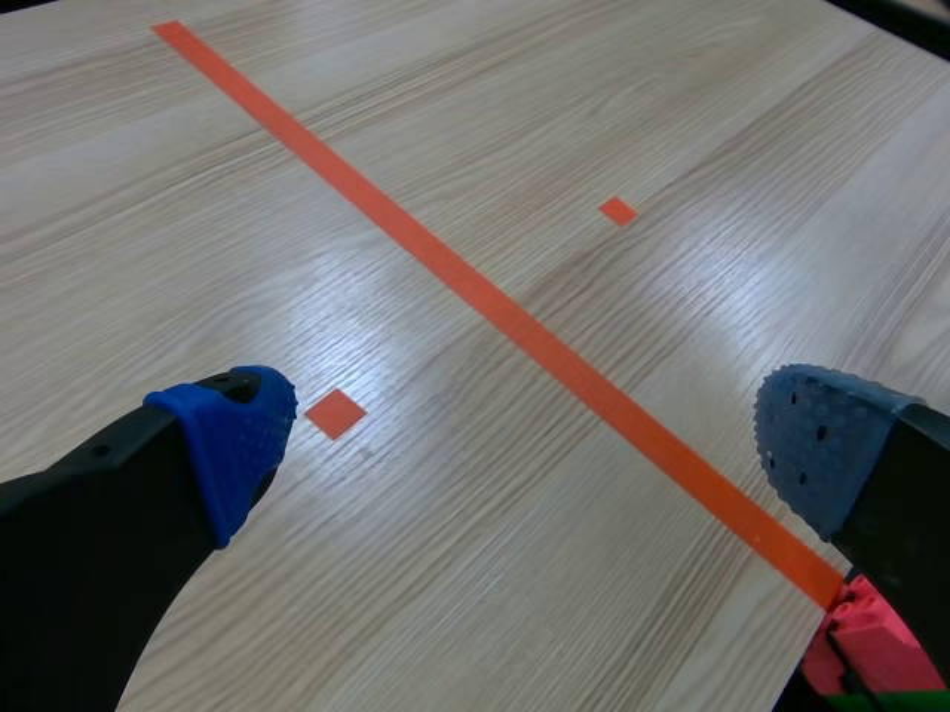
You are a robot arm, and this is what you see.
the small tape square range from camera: 262 mm
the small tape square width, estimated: 19 mm
